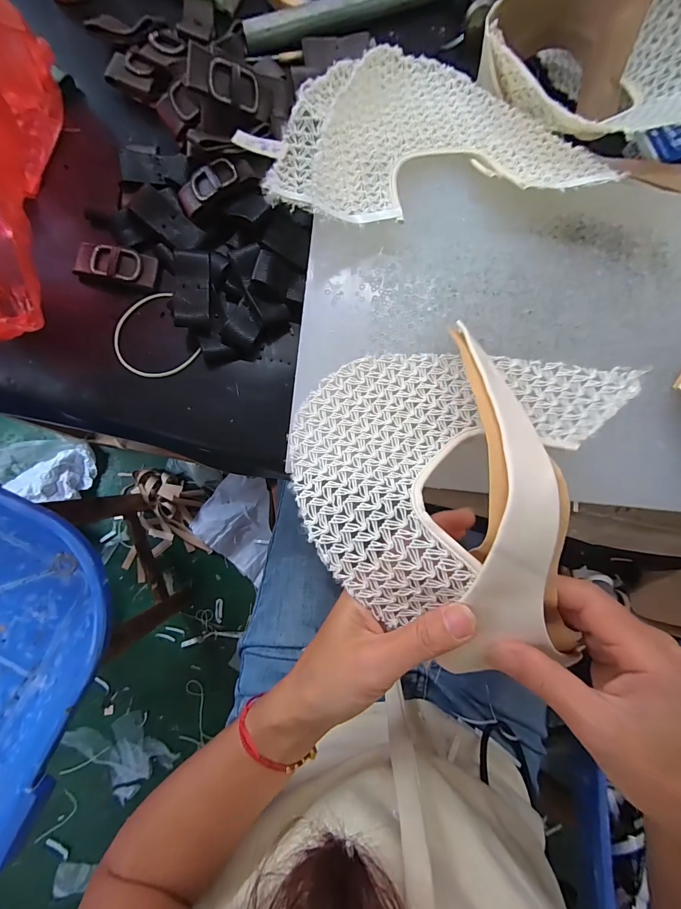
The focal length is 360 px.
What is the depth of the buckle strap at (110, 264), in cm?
28.2
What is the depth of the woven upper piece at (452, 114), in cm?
26.2
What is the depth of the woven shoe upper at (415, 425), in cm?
20.6
